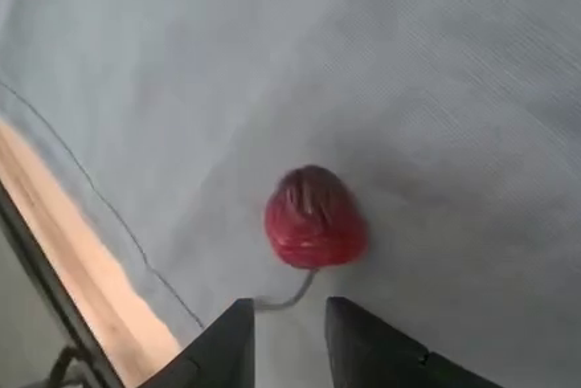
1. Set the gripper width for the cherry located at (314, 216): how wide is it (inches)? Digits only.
0.9
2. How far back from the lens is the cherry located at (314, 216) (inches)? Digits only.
3.7
